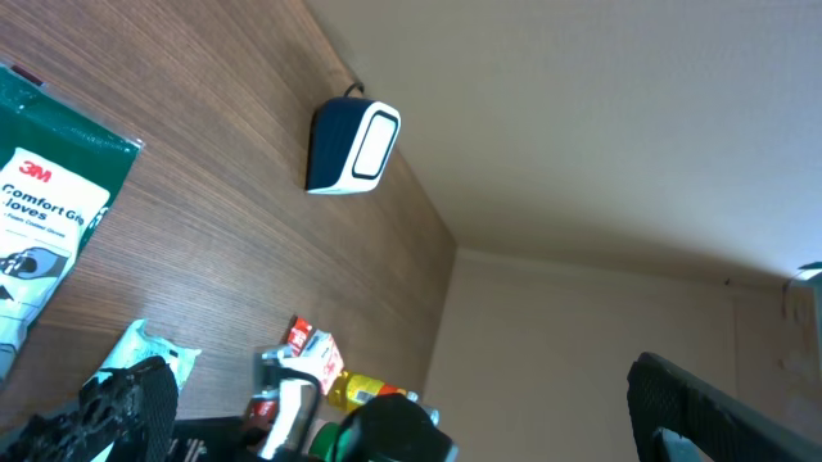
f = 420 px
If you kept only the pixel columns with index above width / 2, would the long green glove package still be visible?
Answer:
no
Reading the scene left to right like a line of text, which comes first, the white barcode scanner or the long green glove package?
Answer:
the long green glove package
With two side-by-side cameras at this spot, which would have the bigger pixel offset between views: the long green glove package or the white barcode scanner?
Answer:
the long green glove package
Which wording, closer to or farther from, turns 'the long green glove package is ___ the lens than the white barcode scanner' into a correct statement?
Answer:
closer to
